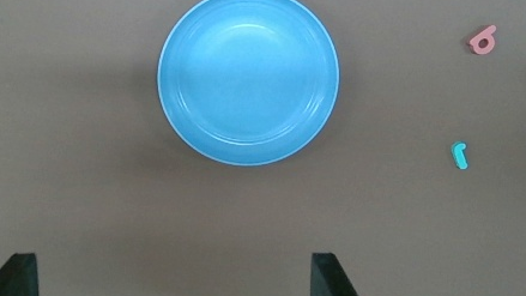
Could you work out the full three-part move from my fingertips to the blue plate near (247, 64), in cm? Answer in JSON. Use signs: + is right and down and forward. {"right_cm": 5.7, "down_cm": -5.7, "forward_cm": 36.3}
